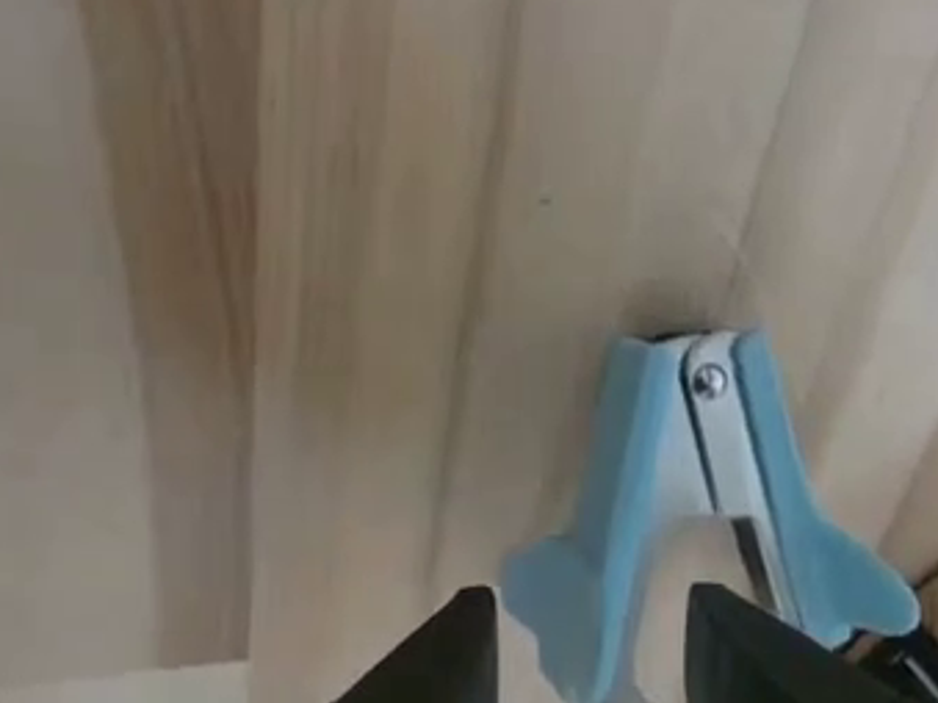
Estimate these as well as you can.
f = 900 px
Is the arm lined up on the light blue stapler remover, give or take 0.01 m? -> nope
Tool tip moves 0.03 m along its heading. Still short of the light blue stapler remover afterwards? -> nope
